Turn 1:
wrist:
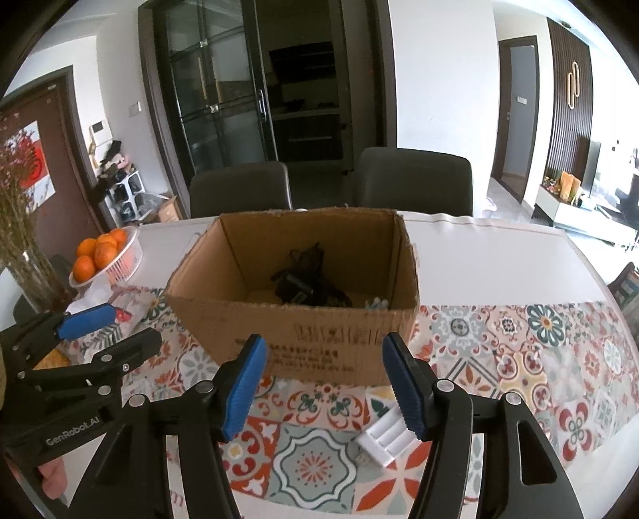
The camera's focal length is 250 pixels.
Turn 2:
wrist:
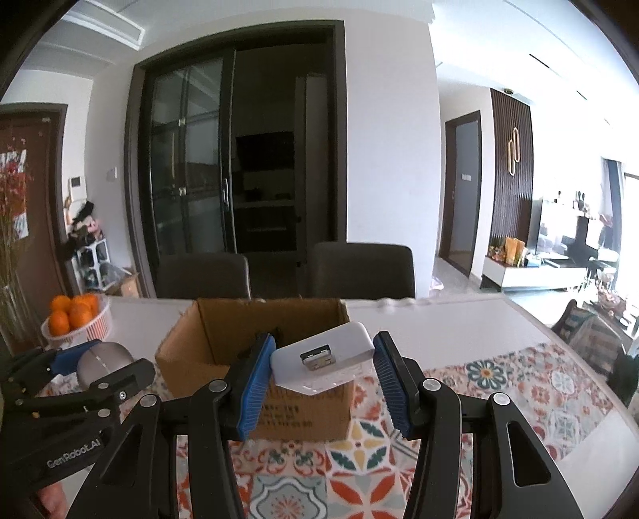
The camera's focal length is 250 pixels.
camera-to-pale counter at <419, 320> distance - 57.7 cm
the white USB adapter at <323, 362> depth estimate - 10.2 cm
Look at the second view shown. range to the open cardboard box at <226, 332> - 36.9 cm
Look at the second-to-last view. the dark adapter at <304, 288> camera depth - 32.3 cm
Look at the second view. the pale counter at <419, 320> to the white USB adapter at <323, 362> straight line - 53.8 cm
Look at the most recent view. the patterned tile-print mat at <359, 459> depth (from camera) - 25.3 cm
